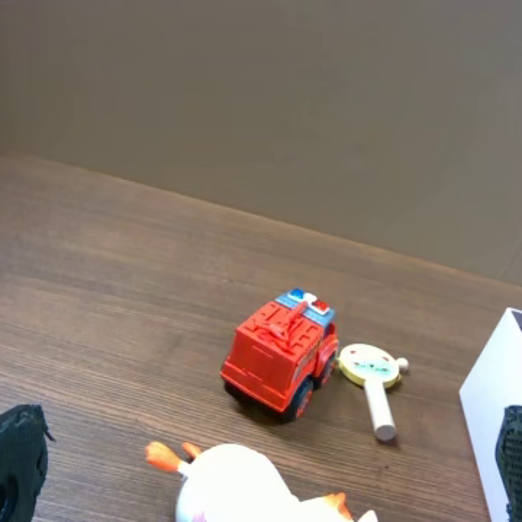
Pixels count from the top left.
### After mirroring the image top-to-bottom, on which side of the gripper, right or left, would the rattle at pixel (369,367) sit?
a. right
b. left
a

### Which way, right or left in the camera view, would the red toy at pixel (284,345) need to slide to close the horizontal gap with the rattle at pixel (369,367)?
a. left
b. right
b

